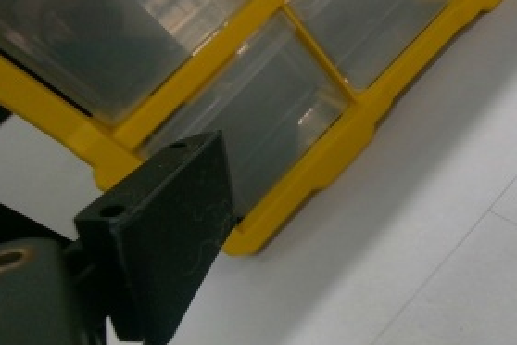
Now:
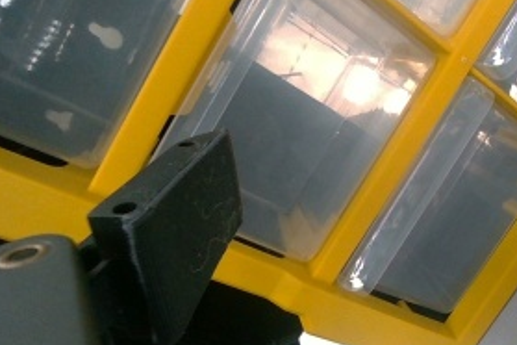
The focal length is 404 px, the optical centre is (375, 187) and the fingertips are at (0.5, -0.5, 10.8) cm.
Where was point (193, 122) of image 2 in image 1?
out of view
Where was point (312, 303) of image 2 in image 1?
[107, 157]
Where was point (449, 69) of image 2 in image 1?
out of view
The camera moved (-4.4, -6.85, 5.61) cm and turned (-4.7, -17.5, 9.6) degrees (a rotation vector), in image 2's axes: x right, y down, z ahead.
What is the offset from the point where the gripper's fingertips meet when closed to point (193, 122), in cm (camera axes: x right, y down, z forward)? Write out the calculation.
Same point in image 1: out of view, so can't triangulate
Estimated depth: about 14.4 cm
Right of the camera = (x - centre x) * depth / focal length = (193 - 375) * 14.4 / 404 = -6.5 cm
Down from the camera = (y - centre y) * depth / focal length = (122 - 187) * 14.4 / 404 = -2.3 cm
Offset = (right, down, depth) - fingertips = (-6.5, -2.3, 14.4) - (0.5, -0.5, 10.8) = (-7.0, -1.8, 3.6) cm
Between the fingers? no
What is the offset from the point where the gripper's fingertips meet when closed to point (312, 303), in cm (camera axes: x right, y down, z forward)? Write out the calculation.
Same point in image 1: (107, 157)
Lens distortion: small
Corrected for the turn = (107, 157) rotated by (4.7, 17.5, -9.6) degrees = (254, 160)
Parallax in y = 160 - 303 = -143 px
Pixels from centre = 160 - 187 = -27 px
Depth = (focal length * move down - pixels from centre * move ahead) / parallax = (404 * (-6.85) - (-27) * 5.61) / (-143) = (-2767.4 - (-151.47)) / (-143) = -2615.93 / (-143) = 18.3 cm
Right of the camera = (x - centre x) * depth / focal length = (312 - 375) * 18.3 / 404 = -2.9 cm
Down from the camera = (y - centre y) * depth / focal length = (303 - 187) * 18.3 / 404 = 5.3 cm
Offset = (right, down, depth) - fingertips = (-2.9, 5.3, 18.3) - (0.5, -0.5, 10.8) = (-3.4, 5.8, 7.5) cm
Between the fingers? no
